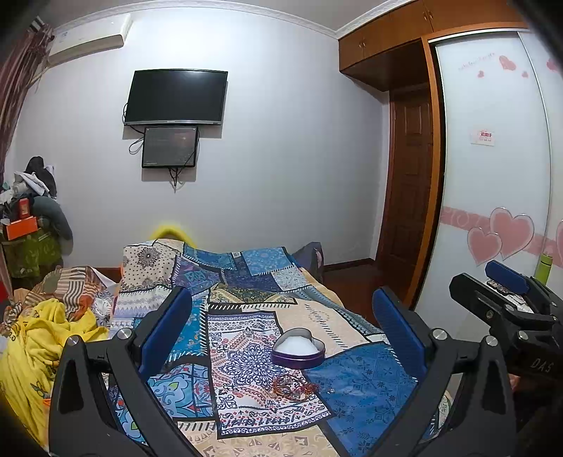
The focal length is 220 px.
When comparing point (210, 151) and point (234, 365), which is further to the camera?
point (210, 151)

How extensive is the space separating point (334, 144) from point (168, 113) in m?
1.42

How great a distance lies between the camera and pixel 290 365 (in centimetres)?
33.9

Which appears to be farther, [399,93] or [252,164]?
[399,93]

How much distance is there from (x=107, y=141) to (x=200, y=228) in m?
1.01

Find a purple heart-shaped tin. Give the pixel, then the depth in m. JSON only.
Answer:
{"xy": [298, 349], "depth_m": 0.374}

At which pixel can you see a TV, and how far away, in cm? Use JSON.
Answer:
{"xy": [175, 96], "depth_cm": 116.6}

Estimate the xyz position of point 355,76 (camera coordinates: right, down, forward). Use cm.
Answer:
(74.1, -152.2, 172.0)

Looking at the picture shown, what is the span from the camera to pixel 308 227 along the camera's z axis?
1.92 m

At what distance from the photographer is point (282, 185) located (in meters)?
1.73

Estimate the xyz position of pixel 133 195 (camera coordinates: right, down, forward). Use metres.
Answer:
(-1.063, -0.221, 1.280)

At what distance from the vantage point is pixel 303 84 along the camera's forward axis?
5.191ft

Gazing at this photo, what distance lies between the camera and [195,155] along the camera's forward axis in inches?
53.29

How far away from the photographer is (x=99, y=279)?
2.414ft

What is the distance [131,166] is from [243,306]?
4.467 ft

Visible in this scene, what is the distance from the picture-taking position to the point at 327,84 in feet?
5.46

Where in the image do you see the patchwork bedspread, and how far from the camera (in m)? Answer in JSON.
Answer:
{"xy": [246, 315], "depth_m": 0.485}

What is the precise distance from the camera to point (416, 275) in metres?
1.15

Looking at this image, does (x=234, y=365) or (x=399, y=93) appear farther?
(x=399, y=93)

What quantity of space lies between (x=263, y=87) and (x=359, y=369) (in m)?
1.81
